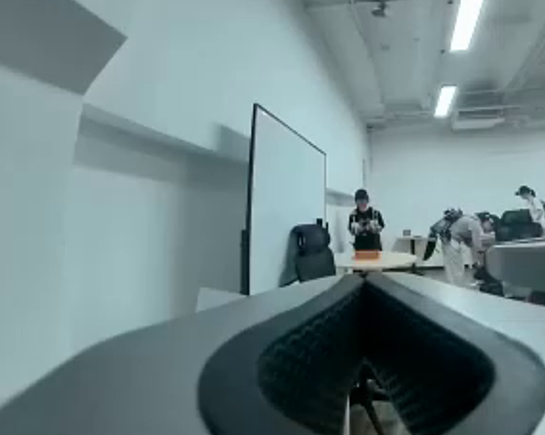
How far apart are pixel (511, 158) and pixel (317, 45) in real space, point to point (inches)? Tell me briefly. Pixel (511, 158) and pixel (317, 45) sit about 178.1 inches from each other.
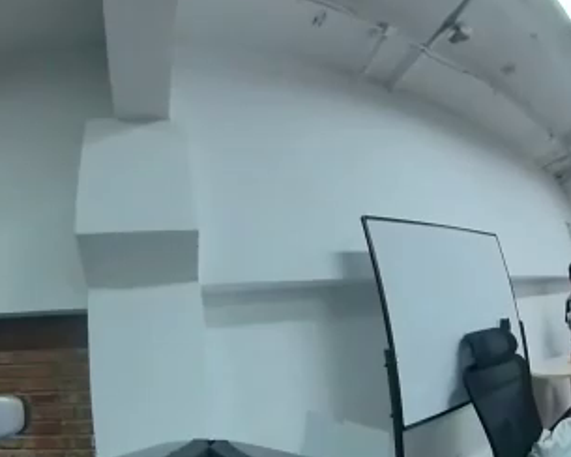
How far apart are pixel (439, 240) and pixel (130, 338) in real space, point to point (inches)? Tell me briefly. Pixel (439, 240) and pixel (130, 338) sit about 60.1 inches from each other.
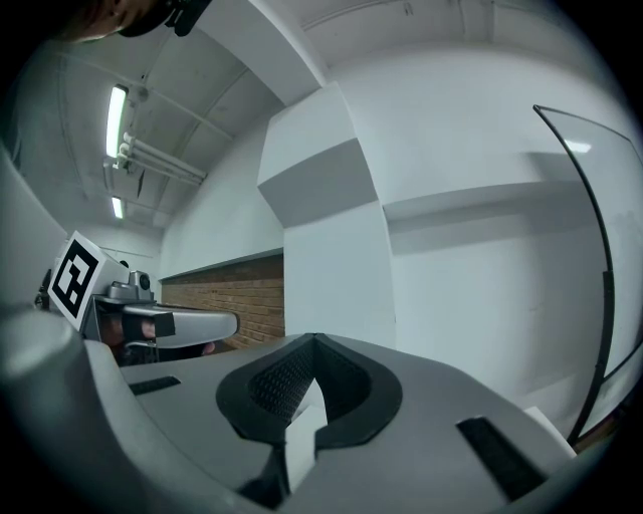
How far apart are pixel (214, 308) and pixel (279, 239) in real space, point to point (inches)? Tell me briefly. Pixel (214, 308) and pixel (279, 239) sit about 42.9 inches from each other.
